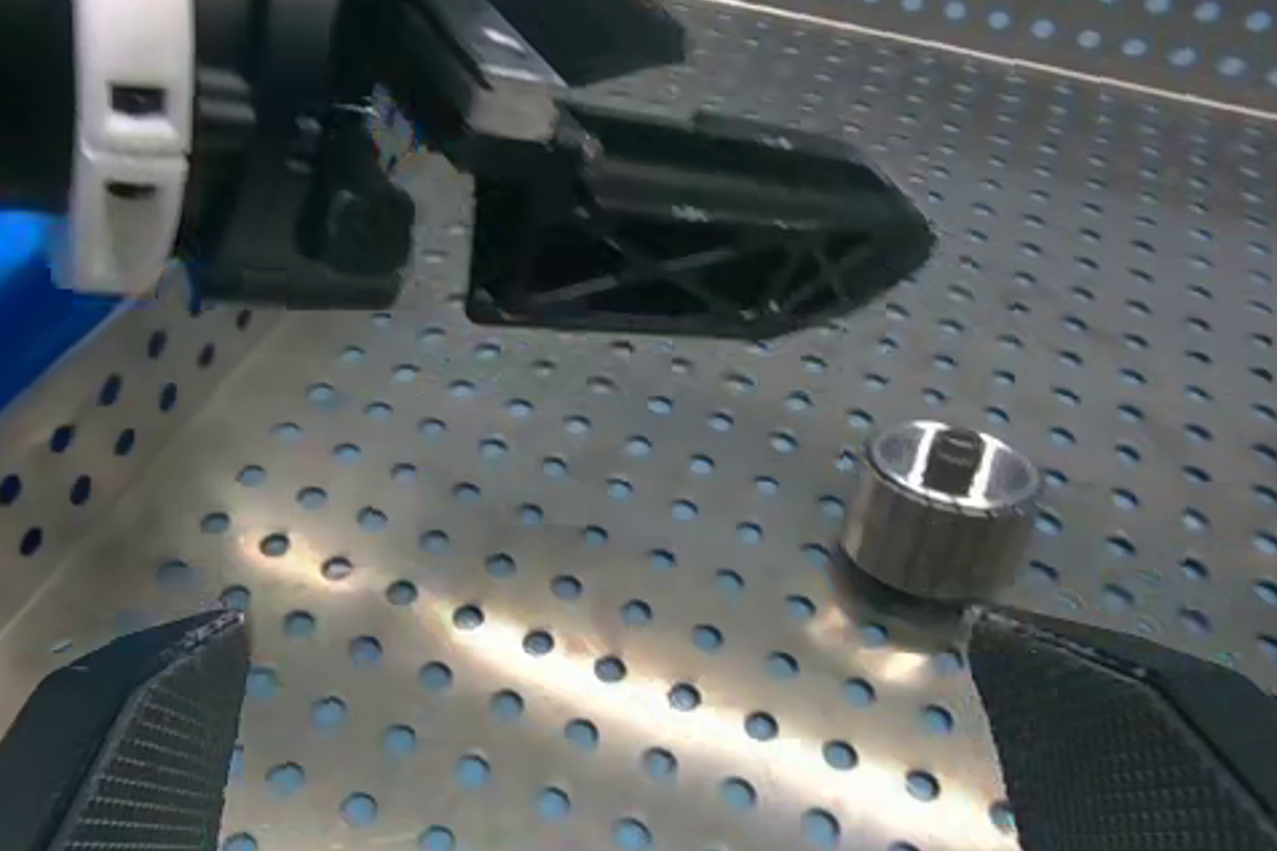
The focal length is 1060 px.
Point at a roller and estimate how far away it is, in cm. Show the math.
Location: (935, 507)
Opposite edges: (918, 601), (966, 428)
Span in pixels = √((966 - 918)² + (601 - 428)²) = 180 px
Physical span ≈ 3.8 cm
Distance = focal length · physical span / span in pixels = 1060 · 3.8 / 180 = 22.4 cm
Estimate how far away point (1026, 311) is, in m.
0.304
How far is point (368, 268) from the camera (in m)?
0.142
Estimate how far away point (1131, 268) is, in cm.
31.9
